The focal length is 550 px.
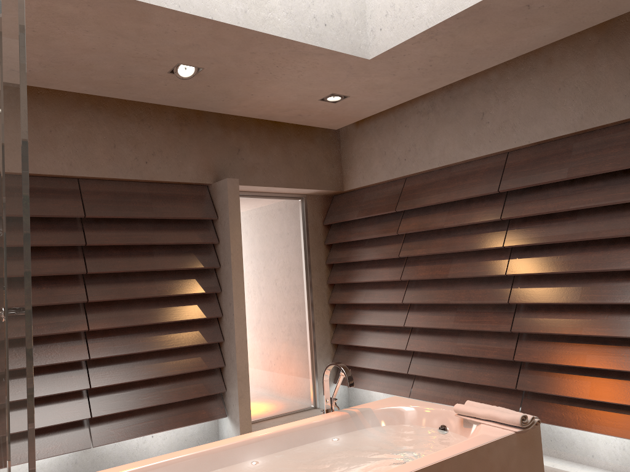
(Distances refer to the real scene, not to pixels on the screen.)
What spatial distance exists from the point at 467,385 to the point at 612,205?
64.5 inches

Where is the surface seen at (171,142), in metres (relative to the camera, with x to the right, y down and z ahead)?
(-1.09, -0.71, 4.16)

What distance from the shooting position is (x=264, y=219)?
4930 mm

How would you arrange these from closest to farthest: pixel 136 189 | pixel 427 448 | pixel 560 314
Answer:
pixel 427 448 < pixel 560 314 < pixel 136 189

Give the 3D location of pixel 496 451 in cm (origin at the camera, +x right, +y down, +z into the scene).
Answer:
(74, 88, 222)

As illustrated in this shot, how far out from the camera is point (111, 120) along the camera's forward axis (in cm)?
390

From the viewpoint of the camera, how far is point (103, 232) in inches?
148

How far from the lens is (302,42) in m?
3.00

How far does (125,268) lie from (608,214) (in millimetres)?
3120

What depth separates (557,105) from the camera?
3.45 m

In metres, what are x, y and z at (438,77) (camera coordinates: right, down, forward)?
(0.84, -1.07, 3.69)

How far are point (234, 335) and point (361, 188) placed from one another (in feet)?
6.13

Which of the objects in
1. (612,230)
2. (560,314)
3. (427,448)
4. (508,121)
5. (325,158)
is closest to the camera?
(427,448)

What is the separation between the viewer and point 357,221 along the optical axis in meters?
5.02

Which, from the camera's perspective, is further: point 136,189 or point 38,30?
point 136,189

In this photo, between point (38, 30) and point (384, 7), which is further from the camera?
point (384, 7)

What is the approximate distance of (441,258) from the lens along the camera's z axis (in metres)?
4.22

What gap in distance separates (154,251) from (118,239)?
291 millimetres

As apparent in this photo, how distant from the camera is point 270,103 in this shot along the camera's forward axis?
13.1 feet

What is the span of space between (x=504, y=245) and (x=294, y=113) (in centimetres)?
187

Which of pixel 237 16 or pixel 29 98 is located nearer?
pixel 237 16

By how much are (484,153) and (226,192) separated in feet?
6.30

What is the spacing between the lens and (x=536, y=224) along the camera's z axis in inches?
141
